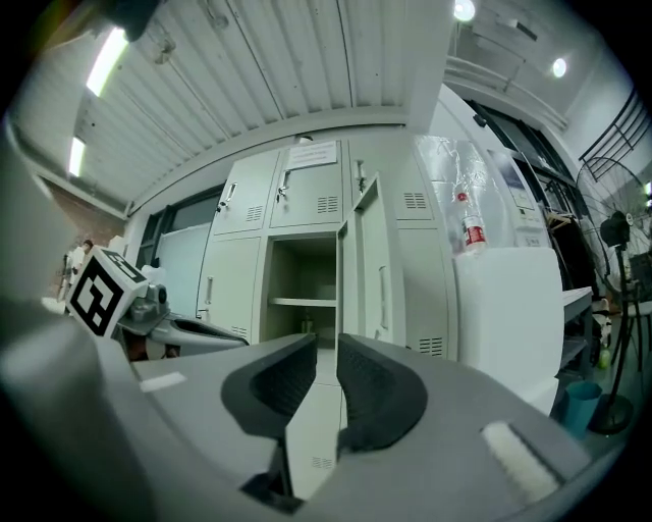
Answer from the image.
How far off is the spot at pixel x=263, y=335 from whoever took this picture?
That's 43.9 cm.
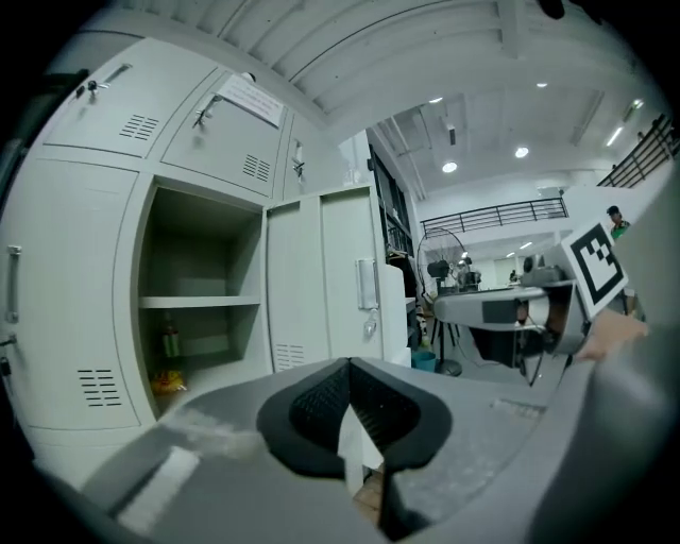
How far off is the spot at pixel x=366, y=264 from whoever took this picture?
That's 28.5 cm.
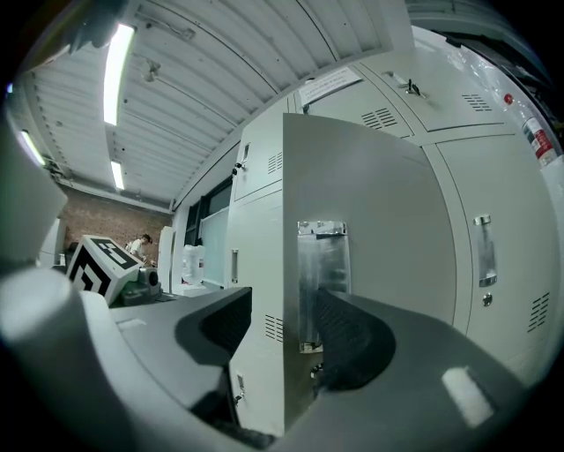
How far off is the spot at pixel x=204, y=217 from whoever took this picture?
That's 279.2 cm.
